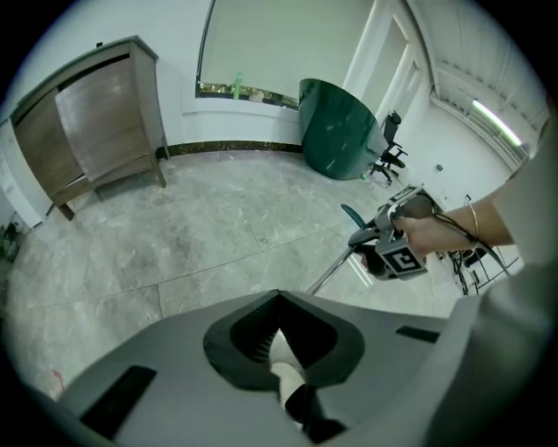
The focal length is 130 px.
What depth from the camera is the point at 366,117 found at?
630 millimetres

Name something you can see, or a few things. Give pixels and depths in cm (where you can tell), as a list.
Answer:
- strip light (498,120)
- black office chair (390,151): 155.5 cm
- dark skirting band (227,147)
- brown wooden cabinet (97,123)
- wide pale window (279,44)
- dark green rounded structure (336,127): 78.1 cm

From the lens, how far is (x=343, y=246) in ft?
2.16

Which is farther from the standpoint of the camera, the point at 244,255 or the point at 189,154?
the point at 189,154

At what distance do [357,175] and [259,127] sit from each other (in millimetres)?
1142

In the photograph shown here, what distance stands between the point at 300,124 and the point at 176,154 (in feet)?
3.60

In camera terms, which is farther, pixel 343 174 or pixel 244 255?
pixel 343 174

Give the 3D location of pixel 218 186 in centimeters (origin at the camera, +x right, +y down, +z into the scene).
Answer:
(-35.1, -23.0, 73.0)

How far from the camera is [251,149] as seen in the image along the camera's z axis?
1178 millimetres

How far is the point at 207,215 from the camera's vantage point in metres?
0.58

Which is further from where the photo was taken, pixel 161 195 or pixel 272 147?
pixel 272 147

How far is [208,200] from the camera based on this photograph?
641 mm

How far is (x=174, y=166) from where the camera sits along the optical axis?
77.5cm

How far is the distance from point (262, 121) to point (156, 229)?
116.7 centimetres

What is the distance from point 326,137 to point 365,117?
0.33 meters

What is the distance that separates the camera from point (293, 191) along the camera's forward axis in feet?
2.84

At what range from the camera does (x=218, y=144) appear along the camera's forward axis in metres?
0.99

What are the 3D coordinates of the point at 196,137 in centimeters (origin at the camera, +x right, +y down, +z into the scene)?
(-65.7, -71.4, 85.8)
